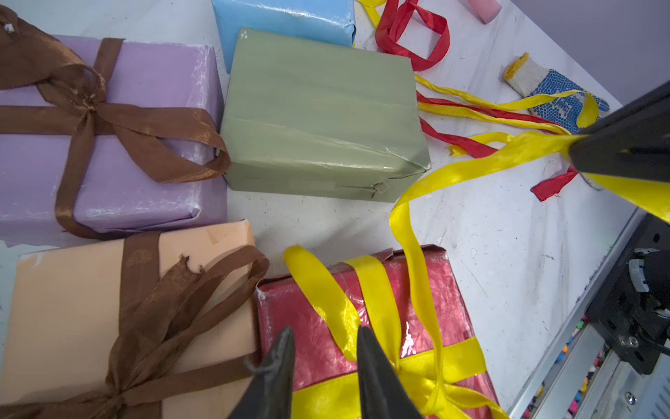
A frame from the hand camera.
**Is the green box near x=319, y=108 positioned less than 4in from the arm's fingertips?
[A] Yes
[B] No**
B

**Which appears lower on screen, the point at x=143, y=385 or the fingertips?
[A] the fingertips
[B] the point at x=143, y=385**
B

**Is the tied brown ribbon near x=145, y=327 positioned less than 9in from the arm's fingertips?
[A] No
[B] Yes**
B

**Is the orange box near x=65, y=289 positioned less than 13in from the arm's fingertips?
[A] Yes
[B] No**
A

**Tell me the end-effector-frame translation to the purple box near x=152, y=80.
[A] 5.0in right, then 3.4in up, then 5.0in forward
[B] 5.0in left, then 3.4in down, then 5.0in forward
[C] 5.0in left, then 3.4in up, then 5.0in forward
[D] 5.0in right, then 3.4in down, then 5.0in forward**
C

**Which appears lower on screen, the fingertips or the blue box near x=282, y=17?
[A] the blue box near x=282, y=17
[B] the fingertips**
B

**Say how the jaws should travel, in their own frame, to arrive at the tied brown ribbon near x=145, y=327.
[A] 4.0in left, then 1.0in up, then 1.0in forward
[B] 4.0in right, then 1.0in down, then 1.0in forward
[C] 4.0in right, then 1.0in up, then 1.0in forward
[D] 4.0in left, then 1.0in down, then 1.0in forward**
D

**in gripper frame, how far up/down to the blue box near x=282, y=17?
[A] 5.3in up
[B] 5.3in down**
A

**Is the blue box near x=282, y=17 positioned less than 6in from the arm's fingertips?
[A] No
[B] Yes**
A

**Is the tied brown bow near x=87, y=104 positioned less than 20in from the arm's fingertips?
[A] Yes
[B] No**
A

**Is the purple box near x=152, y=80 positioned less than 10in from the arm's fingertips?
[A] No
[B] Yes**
B

